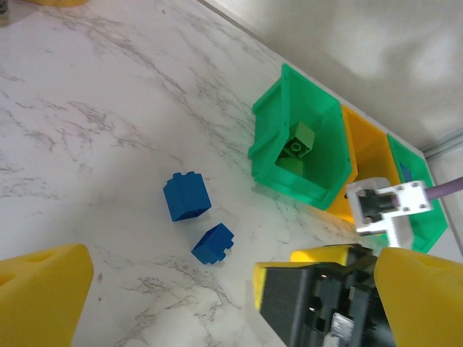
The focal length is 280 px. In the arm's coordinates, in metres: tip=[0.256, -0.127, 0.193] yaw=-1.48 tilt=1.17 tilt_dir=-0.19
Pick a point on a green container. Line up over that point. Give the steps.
Green container: pixel (298, 116)
Where the gripper would land: (106, 310)
Offset right in the picture ≈ 0.223 m
Offset up in the picture ≈ 0.306 m
Picture right, in the arm's axes = (cos(yaw), sin(yaw)) = (cos(-1.48), sin(-1.48)) = (0.091, -0.996)
Picture up, in the arm's axes = (-sin(yaw), cos(yaw)) = (0.996, 0.091)
Move = offset right · picture right + offset up · picture up = 0.223 · (0.091, -0.996) + 0.306 · (0.996, 0.091) = (0.325, -0.194) m
New position = tip + move = (0.256, -0.127) + (0.325, -0.194) = (0.581, -0.321) m
Distance to move = √(0.325² + (-0.194)²) = 0.378 m
Lined up to begin with (within 0.02 m)? 0.378 ≥ 0.02, so no
